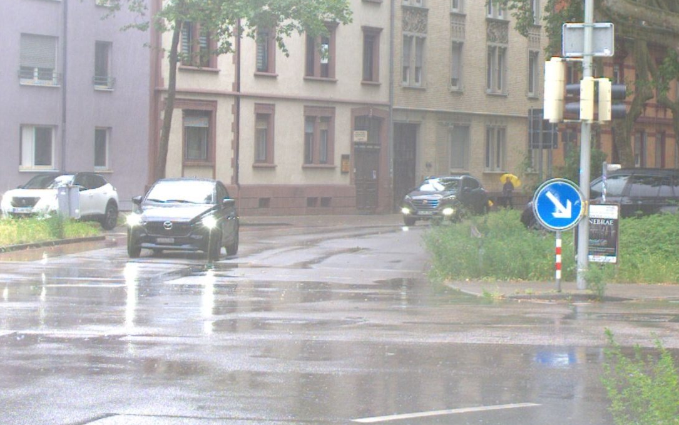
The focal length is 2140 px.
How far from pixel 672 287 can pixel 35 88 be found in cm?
3924

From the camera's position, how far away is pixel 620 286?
2710 centimetres

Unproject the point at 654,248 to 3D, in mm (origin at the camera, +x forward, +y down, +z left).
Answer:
(34745, 573, -5084)

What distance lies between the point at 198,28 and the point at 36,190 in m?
11.9

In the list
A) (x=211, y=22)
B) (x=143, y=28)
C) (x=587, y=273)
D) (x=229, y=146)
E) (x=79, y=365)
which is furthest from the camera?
(x=229, y=146)

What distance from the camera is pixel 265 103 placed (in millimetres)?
77864

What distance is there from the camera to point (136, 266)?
33976mm

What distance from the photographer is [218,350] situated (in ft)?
53.4

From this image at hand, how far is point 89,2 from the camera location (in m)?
69.0

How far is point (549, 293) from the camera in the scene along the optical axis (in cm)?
2753

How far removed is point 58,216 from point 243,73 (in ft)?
99.7

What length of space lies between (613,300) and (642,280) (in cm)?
479

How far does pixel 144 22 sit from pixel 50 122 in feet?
19.1

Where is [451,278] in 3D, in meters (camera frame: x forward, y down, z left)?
(32.93, 1.00, -1.72)

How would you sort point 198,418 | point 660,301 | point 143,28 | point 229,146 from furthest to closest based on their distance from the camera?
1. point 229,146
2. point 143,28
3. point 660,301
4. point 198,418

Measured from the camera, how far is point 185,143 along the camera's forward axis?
67.7 metres

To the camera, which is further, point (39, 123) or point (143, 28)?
point (143, 28)

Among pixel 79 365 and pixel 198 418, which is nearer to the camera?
pixel 198 418

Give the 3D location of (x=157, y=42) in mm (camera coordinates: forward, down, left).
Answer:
(72243, -5692, 6142)

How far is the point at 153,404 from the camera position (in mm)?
12883

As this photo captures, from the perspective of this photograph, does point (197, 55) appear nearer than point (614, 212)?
No

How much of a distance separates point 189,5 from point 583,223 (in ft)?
124

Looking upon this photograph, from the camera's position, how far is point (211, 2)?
211ft
